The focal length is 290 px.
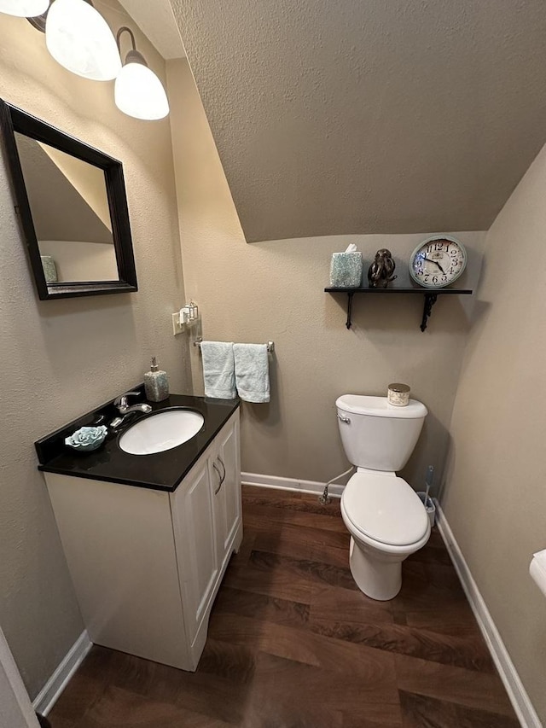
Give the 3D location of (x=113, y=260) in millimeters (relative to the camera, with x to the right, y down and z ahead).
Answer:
(-677, -439, 1222)

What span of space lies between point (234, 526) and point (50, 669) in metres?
0.78

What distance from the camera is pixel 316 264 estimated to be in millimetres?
1554

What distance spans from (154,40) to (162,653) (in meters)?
2.60

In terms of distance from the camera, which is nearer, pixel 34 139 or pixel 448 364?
pixel 34 139

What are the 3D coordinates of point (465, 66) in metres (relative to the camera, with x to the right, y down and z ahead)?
(0.59, -0.92, 0.88)

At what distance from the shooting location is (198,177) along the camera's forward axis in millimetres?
1561

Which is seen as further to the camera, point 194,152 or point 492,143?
point 194,152

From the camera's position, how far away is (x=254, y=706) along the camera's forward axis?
39.4 inches

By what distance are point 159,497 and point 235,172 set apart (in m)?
1.32

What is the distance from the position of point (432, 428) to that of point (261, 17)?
1.89m

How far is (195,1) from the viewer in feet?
2.69

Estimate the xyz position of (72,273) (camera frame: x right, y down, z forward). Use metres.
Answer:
(-0.72, -0.32, 1.03)

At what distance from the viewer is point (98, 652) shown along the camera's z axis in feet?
3.77

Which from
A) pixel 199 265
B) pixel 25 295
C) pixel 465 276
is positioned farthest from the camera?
pixel 199 265

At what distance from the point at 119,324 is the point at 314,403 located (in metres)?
1.15

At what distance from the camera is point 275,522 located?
5.72 feet

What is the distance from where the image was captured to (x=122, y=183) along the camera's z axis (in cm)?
120

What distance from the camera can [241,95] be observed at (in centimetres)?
101

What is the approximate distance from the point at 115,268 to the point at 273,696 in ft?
5.72

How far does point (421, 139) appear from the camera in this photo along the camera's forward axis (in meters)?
1.08

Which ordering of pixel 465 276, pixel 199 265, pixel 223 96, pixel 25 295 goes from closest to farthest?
1. pixel 25 295
2. pixel 223 96
3. pixel 465 276
4. pixel 199 265

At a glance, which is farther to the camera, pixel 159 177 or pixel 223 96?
pixel 159 177
